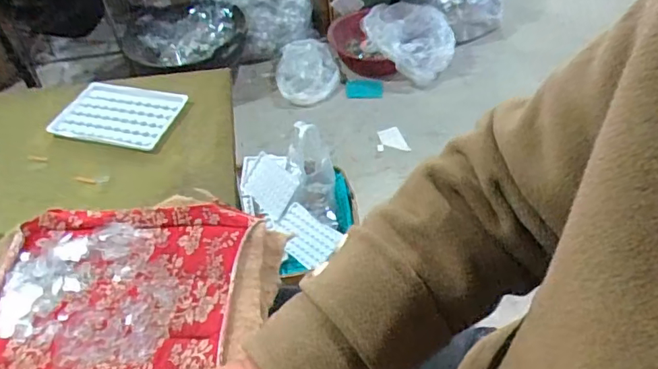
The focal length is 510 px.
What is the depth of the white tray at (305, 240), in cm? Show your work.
Edges: (281, 218), (329, 256)
True size ≈ 11.9 cm
Size in pixels = √((329 - 281)² + (256 - 218)²) = 61 px
Distance = focal length × true size / size in pixels = 510 × 11.9 / 61 = 99.5 cm
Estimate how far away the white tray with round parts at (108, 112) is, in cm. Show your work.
Edges: (46, 130), (188, 97)
True size ≈ 16.5 cm
Size in pixels = √((188 - 46)² + (130 - 97)²) = 146 px
Distance = focal length × true size / size in pixels = 510 × 16.5 / 146 = 57.6 cm
